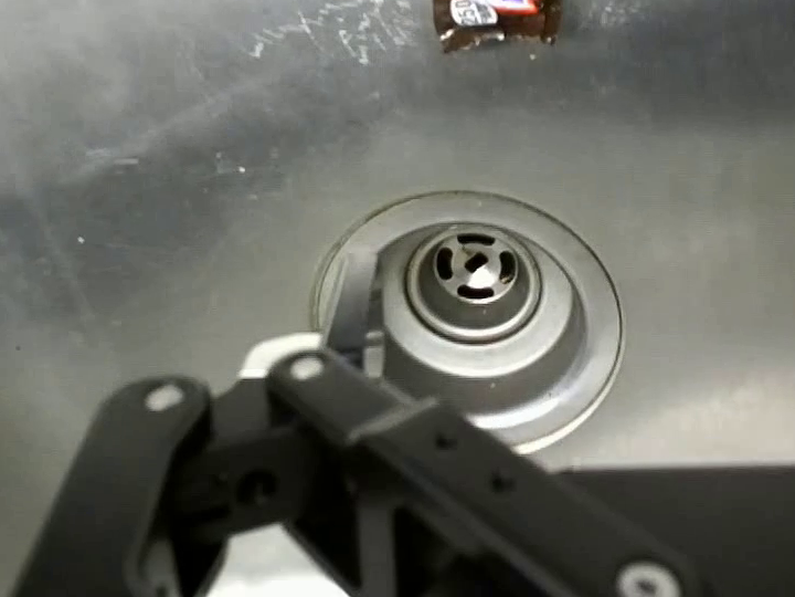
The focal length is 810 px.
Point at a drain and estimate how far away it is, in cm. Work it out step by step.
Pixel: (496, 323)
Endpoints: (346, 236), (613, 374)
Size in the image = √((613 - 346)² + (374 - 236)²) = 301 px
Actual size ≈ 11.4 cm
Distance = focal length × actual size / size in the image = 810 × 11.4 / 301 = 30.7 cm
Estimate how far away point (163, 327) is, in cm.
30.5
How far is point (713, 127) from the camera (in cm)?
25.6
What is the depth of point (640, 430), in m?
0.31
